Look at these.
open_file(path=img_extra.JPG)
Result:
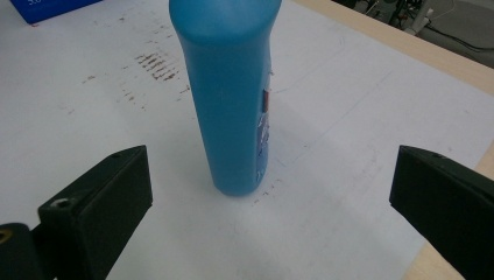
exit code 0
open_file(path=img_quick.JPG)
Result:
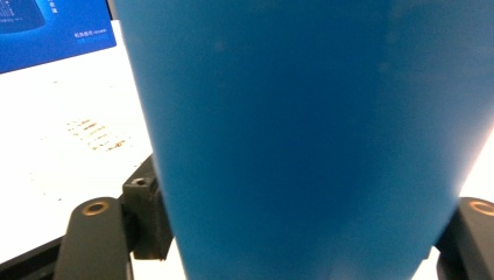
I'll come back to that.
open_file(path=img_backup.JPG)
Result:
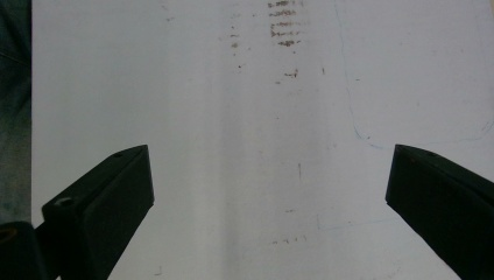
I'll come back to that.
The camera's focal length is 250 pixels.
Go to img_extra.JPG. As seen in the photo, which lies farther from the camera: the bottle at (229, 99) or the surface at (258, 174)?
Farther: the surface at (258, 174)
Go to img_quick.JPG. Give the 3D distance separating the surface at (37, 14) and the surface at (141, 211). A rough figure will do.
I'd say 400 mm.
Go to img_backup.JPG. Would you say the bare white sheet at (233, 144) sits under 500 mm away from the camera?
Yep
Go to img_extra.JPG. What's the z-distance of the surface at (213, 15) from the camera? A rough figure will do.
It's about 102 mm away.
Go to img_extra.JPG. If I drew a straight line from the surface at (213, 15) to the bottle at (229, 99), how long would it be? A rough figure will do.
Looks like 42 mm.
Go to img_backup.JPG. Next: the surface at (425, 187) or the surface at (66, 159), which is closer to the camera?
The surface at (425, 187) is nearer the lens.
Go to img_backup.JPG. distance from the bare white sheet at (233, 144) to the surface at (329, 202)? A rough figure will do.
Just about 110 mm.
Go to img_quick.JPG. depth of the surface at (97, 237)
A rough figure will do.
60 mm, roughly.
